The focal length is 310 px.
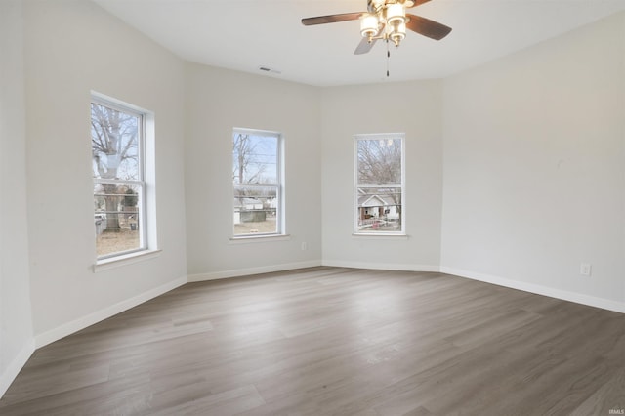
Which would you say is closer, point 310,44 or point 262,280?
point 310,44

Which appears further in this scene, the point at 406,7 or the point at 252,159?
the point at 252,159

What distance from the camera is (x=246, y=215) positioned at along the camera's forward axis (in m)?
4.59

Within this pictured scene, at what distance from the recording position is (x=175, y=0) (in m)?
2.76

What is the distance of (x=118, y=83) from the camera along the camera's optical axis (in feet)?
10.0

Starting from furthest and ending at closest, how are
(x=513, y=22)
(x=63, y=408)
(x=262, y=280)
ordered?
(x=262, y=280), (x=513, y=22), (x=63, y=408)

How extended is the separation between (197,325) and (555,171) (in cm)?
409

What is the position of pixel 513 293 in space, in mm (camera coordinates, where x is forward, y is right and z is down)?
(3693, 2383, 1015)

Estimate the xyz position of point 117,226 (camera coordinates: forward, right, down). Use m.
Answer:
(3.26, -2.04, 0.19)

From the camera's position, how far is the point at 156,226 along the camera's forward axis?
3.60 m

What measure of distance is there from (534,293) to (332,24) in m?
3.78

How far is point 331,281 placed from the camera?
165 inches

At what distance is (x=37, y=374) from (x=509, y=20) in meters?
4.85

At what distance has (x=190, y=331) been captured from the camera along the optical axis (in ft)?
8.76

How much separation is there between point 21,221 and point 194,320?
1.52 metres

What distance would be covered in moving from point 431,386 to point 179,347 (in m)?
1.81

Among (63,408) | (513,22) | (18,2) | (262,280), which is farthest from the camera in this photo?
(262,280)

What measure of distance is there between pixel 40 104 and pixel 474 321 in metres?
4.03

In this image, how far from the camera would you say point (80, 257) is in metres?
2.70

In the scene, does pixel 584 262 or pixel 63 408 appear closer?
pixel 63 408

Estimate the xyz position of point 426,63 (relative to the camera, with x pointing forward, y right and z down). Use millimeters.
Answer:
(4074, 1490, -1887)

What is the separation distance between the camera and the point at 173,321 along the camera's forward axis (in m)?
2.88

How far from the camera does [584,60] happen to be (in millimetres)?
3229
